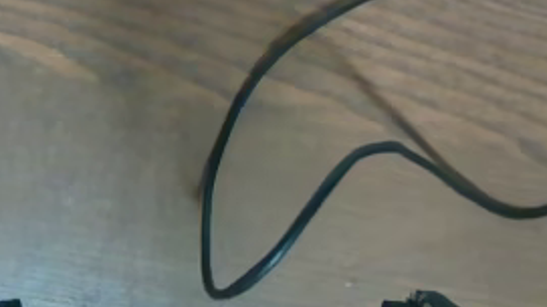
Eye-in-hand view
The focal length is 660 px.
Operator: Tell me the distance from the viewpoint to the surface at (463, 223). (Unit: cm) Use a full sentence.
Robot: The surface at (463, 223) is at a depth of 37.8 cm.
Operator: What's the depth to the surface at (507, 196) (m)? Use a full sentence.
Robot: The camera is separated from the surface at (507, 196) by 0.387 m.
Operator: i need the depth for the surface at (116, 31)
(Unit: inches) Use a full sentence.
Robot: The surface at (116, 31) lies at roughly 13.3 in from the camera.
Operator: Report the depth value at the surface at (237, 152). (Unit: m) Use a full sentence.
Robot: From the lens, the surface at (237, 152) is about 0.348 m away.
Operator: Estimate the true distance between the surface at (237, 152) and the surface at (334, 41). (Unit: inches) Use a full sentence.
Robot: The distance separating the surface at (237, 152) and the surface at (334, 41) is roughly 3.3 in.
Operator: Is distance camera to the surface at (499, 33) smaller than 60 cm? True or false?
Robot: true
